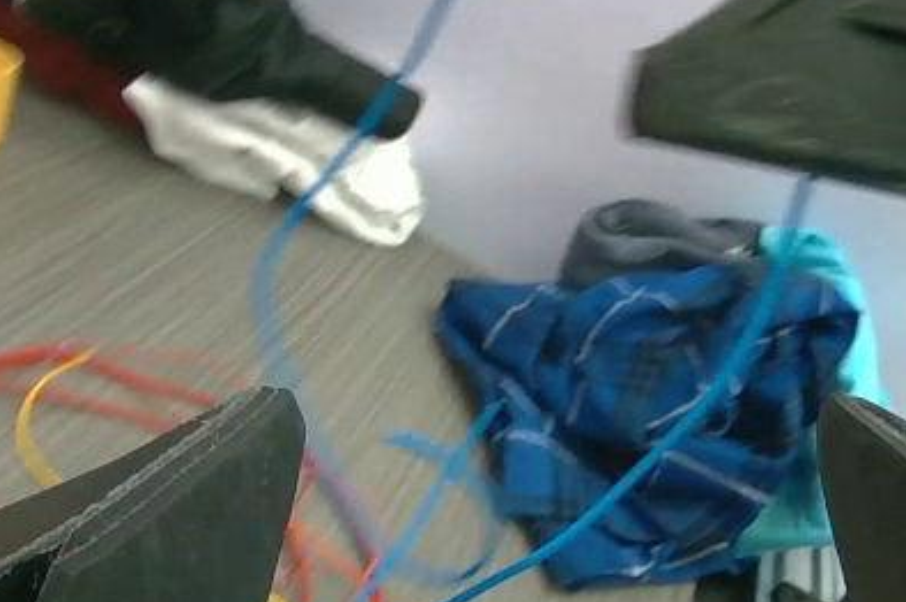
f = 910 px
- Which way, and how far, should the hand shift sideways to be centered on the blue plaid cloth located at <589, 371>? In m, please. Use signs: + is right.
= 0.012
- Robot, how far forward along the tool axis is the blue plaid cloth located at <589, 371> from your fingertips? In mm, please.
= 250
